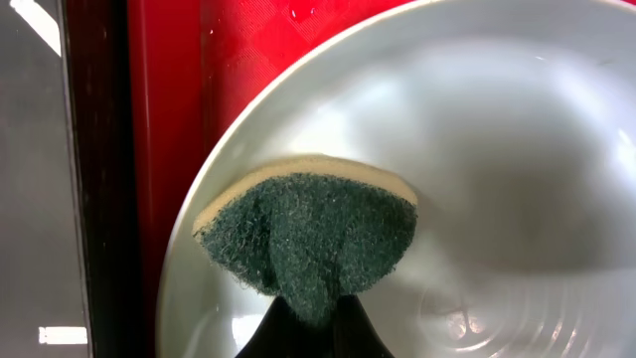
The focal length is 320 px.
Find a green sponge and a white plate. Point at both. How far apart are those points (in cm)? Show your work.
Green sponge: pixel (308, 228), depth ≈ 8.4 cm
White plate: pixel (467, 93), depth ≈ 9.7 cm
Difference in the image plane ≈ 6.1 cm
Depth difference = 9.7 − 8.4 = 1.3 cm
Total distance = √(difference in the image plane² + depth difference²) = √(6.1² + 1.3²) = 6.2 cm
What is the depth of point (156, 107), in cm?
8.4
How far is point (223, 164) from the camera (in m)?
0.09
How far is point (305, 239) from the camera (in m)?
0.08
